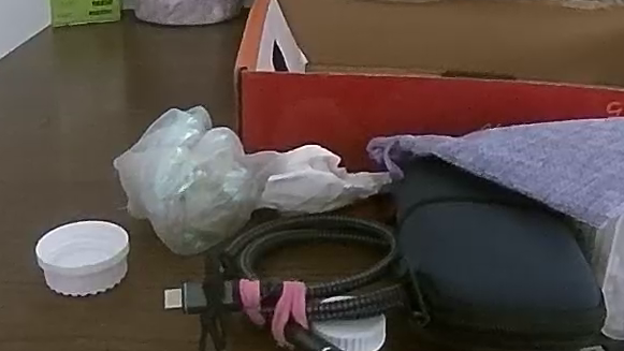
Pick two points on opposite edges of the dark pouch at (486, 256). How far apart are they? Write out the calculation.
True size ~ 6.7 cm
Edges: (402, 256), (585, 256)
Size in pixels = 585 - 402 = 183 px
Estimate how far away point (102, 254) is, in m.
0.329
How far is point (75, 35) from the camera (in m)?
0.700
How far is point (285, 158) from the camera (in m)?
0.360
